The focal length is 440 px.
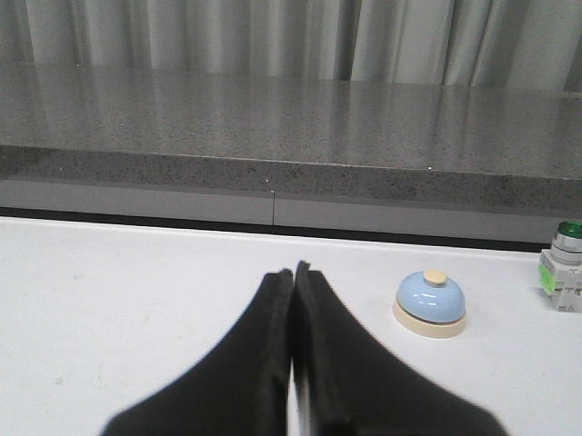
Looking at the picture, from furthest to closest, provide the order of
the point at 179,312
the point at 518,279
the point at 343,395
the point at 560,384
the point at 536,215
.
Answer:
the point at 536,215 > the point at 518,279 > the point at 179,312 > the point at 560,384 > the point at 343,395

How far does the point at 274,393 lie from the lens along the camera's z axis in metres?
0.069

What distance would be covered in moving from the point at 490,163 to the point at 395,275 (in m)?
0.180

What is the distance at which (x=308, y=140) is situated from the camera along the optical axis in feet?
1.929

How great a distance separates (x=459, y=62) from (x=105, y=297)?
3.057ft

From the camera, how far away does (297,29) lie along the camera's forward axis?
107.5 cm

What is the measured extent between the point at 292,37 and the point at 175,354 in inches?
34.93

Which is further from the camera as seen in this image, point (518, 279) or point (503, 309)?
point (518, 279)

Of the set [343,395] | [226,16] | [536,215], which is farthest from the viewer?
[226,16]

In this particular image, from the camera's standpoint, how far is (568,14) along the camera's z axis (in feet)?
3.329

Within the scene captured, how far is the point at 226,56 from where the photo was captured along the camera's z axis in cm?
110.0

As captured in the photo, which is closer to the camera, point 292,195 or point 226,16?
point 292,195

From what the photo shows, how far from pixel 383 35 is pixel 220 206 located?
0.712 m

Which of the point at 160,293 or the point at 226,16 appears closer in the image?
the point at 160,293

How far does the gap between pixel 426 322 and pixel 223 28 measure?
0.894 m

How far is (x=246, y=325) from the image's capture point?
0.090 m

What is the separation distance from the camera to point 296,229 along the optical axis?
556mm

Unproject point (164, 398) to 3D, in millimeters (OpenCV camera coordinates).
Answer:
(-18, 28, 63)

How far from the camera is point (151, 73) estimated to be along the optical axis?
1.069 m

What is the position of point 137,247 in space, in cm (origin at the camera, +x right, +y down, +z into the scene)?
(-17.5, 5.6, 50.8)

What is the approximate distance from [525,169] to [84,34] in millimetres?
1074

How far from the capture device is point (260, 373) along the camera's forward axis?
0.071 m

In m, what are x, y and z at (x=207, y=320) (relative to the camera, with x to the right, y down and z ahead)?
(-0.075, 0.109, 0.399)
